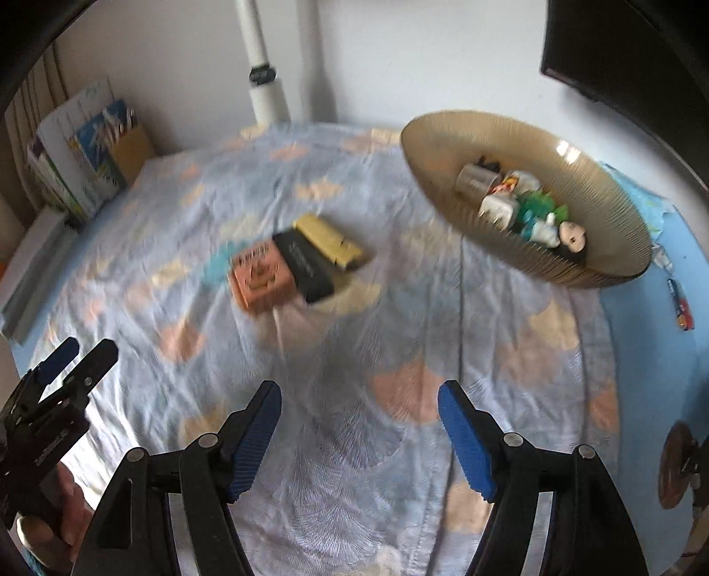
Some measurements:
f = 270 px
Out of the surface at (x=461, y=529) and the surface at (x=361, y=170), closest to the camera is the surface at (x=461, y=529).
The distance from the camera to the surface at (x=492, y=340) is 172 millimetres.
When the surface at (x=507, y=296) and the surface at (x=509, y=429) are compared by camera distance, the farther is the surface at (x=507, y=296).
